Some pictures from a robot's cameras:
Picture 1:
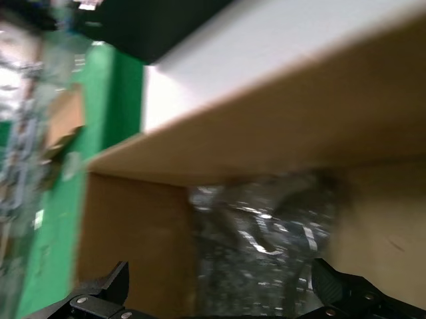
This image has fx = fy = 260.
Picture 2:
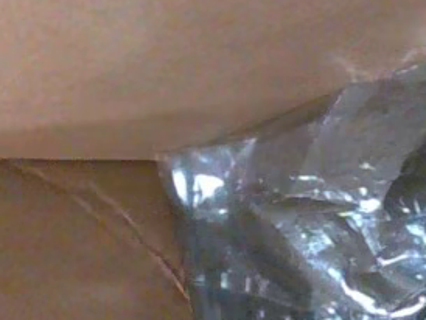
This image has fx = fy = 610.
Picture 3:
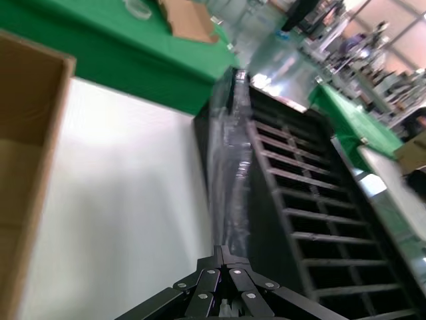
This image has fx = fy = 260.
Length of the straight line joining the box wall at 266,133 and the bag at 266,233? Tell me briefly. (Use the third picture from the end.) It's about 13.1 cm.
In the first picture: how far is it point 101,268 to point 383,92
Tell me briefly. I get 25.1 cm.
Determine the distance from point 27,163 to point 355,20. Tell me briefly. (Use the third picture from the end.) approx 683.2 cm
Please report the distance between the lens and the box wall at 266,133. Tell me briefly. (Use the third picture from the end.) It's about 16.1 cm away.
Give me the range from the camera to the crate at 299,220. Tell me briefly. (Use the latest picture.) Looks like 43.4 cm.
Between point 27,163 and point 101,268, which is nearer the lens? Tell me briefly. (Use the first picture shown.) Closer: point 101,268
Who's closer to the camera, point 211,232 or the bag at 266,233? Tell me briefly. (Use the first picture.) The closer one is the bag at 266,233.
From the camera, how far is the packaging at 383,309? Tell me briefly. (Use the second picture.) It's about 18.7 cm away.
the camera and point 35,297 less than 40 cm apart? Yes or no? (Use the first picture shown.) no
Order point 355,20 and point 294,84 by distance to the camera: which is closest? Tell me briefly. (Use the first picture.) I'd say point 294,84.
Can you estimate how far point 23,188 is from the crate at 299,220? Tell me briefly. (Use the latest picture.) It comes to 40.3 cm.
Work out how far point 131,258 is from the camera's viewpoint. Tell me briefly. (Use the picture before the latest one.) Roughly 25.8 cm.
